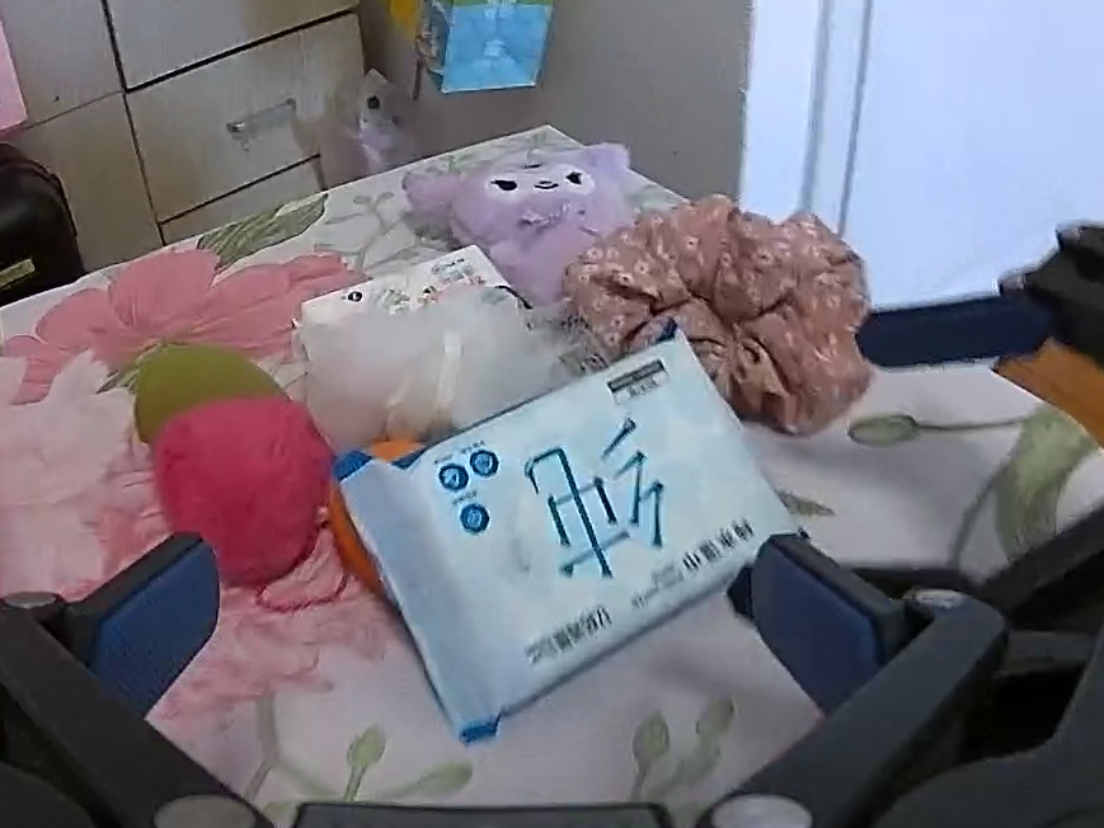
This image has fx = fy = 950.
[request] Sweeping your gaze up the frame from its lower edge, which would you notice first, the purple plush toy or the red yarn ball?
[reply] the red yarn ball
[request] If the red yarn ball slides right in the image, does the sideways gap between it and the tissue pack get smaller?
[reply] yes
[request] If the arm picks up objects in order from the right of the image to the left, which does it grab first, the purple plush toy or the red yarn ball?
[reply] the purple plush toy
[request] Scanning the photo from left to right, which object comes up first: the purple plush toy or the floral scrunchie?
[reply] the purple plush toy
[request] To back away from the floral scrunchie, should the gripper move toward the left or right side of the image?
[reply] left
[request] If the tissue pack and the purple plush toy were towed in a line straight toward the camera, would the purple plush toy be in front?
[reply] no
